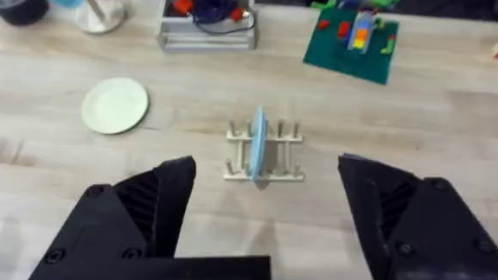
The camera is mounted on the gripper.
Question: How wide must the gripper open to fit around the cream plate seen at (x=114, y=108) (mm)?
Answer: The real width of the cream plate seen at (x=114, y=108) is roughly 118 millimeters.

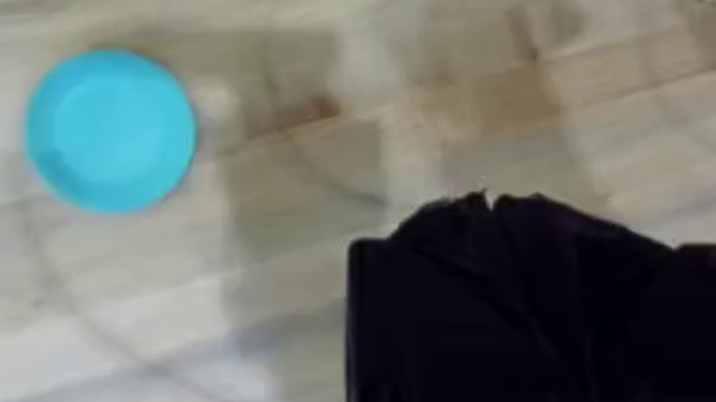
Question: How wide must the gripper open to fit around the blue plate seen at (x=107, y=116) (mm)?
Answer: The real width of the blue plate seen at (x=107, y=116) is roughly 115 millimeters.

